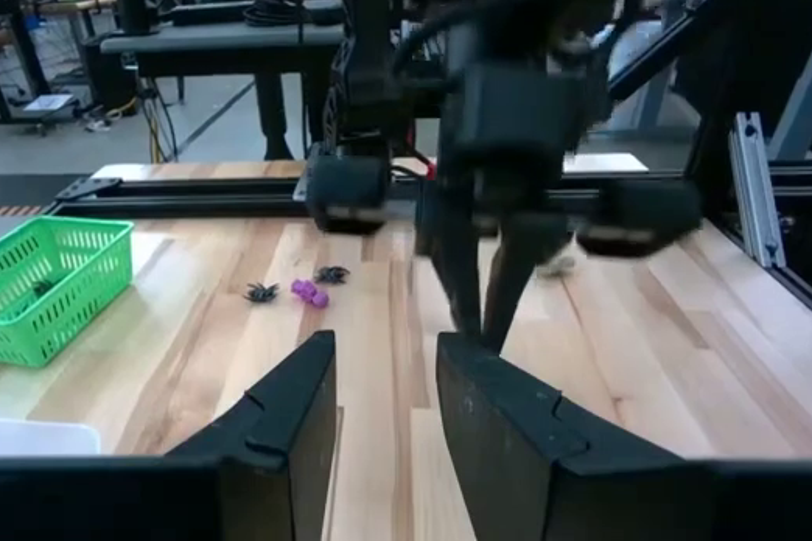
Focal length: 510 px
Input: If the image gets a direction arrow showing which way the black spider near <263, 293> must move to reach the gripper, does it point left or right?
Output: Right.
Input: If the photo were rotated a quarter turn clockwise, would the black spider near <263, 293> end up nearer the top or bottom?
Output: Top.
